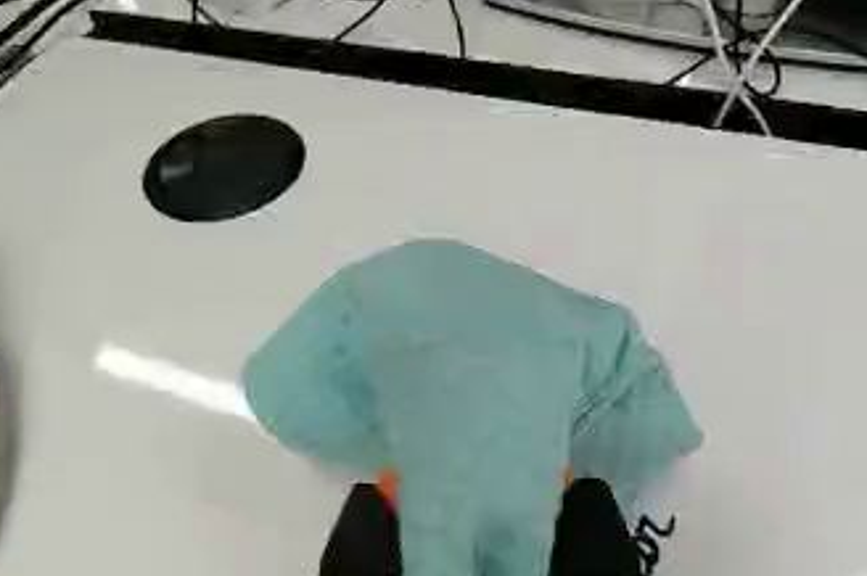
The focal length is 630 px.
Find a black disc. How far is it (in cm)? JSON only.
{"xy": [226, 165], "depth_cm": 33.9}
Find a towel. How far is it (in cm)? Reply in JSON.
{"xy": [437, 363], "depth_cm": 15.2}
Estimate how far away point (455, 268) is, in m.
0.17
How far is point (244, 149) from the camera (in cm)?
34.5
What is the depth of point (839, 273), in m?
0.28
